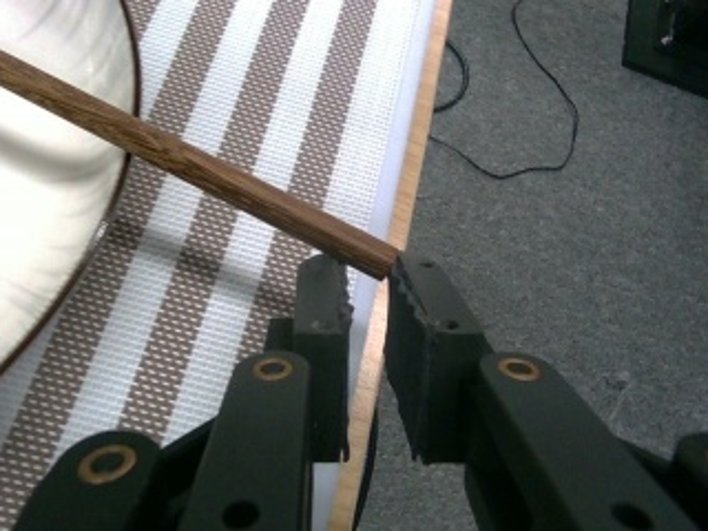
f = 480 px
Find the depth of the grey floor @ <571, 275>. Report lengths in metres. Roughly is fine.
0.92 metres

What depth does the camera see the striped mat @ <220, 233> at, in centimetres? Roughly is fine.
13 centimetres

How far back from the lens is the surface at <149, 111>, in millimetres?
137 millimetres

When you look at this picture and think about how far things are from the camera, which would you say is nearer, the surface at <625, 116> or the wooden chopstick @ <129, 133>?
The wooden chopstick @ <129, 133>

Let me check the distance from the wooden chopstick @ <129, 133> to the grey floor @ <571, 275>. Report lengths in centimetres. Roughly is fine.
94 centimetres

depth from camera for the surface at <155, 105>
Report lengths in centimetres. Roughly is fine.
14 centimetres

